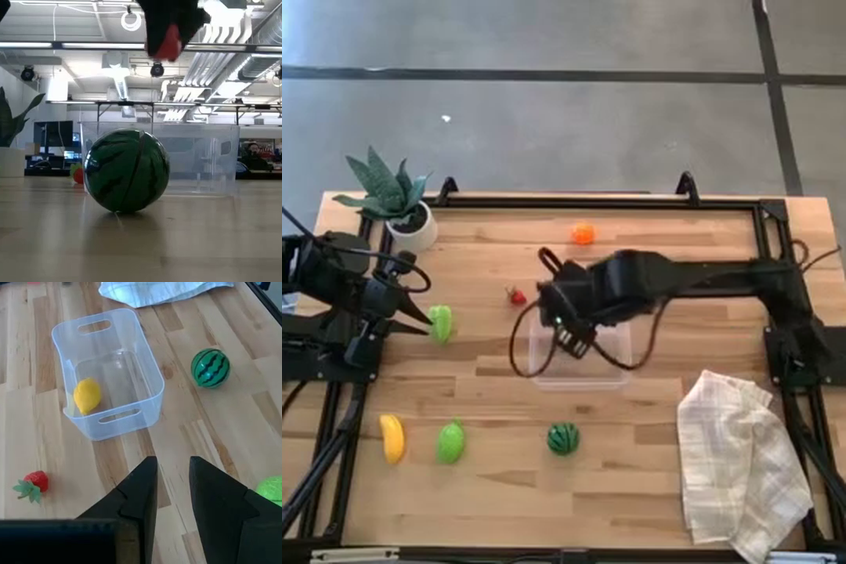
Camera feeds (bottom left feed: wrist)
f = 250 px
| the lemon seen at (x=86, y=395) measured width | 5 centimeters. |
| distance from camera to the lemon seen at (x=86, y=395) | 39 centimeters. |
